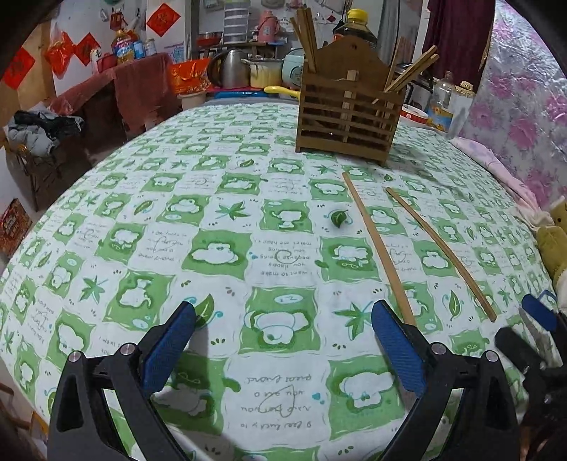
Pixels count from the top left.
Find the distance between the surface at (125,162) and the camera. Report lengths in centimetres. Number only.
26.4
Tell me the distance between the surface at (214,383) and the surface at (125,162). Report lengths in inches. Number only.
13.1
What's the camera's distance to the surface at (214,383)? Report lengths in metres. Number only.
0.085
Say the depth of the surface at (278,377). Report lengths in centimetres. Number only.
9.2
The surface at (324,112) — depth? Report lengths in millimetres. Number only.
267
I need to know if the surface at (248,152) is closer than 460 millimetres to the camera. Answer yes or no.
Yes
